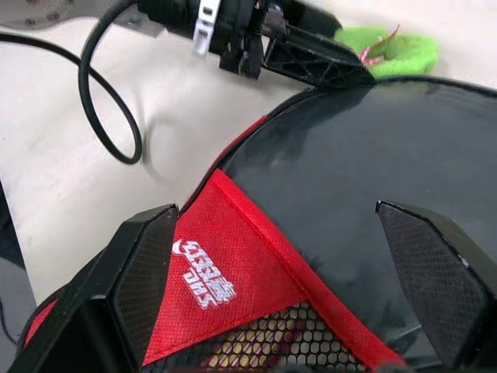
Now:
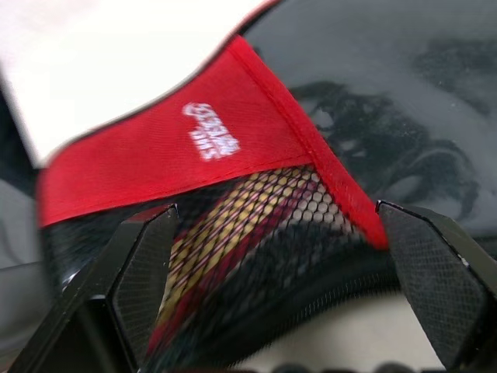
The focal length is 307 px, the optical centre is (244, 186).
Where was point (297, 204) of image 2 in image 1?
[289, 349]
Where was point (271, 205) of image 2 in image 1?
[265, 355]
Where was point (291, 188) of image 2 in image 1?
[281, 331]
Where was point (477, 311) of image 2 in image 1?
on the gripper
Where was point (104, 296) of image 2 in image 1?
on the gripper
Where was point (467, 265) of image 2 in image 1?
on the gripper
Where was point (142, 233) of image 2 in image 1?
on the gripper
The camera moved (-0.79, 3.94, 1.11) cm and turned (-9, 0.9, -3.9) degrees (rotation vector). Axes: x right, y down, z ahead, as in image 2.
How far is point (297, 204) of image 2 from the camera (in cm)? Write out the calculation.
Match in image 1: (289, 349)
Lens distortion: small
Without the rotation = (289, 349) rotated by (9, -0.9, 3.9) degrees = (272, 294)
Parallax in y = 294 − 204 = 90 px
Pixels from centre = 294 − 186 = 108 px
Depth = (focal length × move down − pixels from centre × move ahead) / parallax = (307 × 3.94 − 108 × 1.11) / 90 = (1209.58 − 119.88) / 90 = 1089.7 / 90 = 12.1 cm
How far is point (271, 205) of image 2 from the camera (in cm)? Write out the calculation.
Match in image 1: (265, 355)
Lens distortion: small
Without the rotation = (265, 355) rotated by (9, -0.9, 3.9) degrees = (250, 297)
Parallax in y = 297 − 205 = 92 px
Pixels from centre = 297 − 186 = 111 px
Depth = (focal length × move down − pixels from centre × move ahead) / parallax = (307 × 3.94 − 111 × 1.11) / 92 = (1209.58 − 123.21) / 92 = 1086.37 / 92 = 11.8 cm
